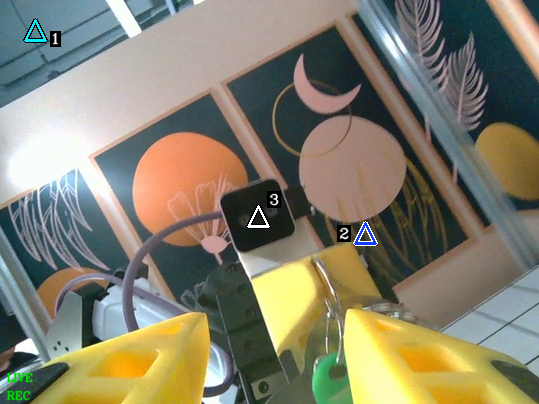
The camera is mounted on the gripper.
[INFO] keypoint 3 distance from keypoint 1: 137 inches
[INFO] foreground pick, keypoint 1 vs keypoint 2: keypoint 2
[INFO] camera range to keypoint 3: 8 inches
